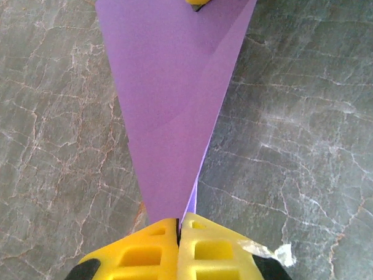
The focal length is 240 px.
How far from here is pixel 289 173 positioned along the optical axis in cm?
10.5

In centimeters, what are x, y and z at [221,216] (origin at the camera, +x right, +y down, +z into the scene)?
(1.6, 3.5, 11.1)

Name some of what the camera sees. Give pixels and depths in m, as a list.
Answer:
- folded purple paper [171, 101]: 0.124 m

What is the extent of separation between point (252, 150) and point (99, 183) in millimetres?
84

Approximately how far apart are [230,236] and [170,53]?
0.313 ft

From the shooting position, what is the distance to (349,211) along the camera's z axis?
9.6 cm

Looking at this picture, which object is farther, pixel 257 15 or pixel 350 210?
pixel 257 15

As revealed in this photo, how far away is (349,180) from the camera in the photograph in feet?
0.321

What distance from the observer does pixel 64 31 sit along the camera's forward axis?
15.5 centimetres

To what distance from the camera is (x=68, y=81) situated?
149mm

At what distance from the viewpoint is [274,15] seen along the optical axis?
115 millimetres

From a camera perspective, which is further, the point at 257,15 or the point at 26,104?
the point at 26,104

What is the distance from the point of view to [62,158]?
142 millimetres

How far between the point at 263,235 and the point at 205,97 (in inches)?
2.68

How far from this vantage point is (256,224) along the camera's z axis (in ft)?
0.348

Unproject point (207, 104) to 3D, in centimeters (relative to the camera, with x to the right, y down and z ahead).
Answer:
(1.0, -1.7, 11.9)

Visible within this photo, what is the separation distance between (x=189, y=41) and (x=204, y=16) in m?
0.015

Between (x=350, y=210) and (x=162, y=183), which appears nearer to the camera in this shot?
(x=350, y=210)
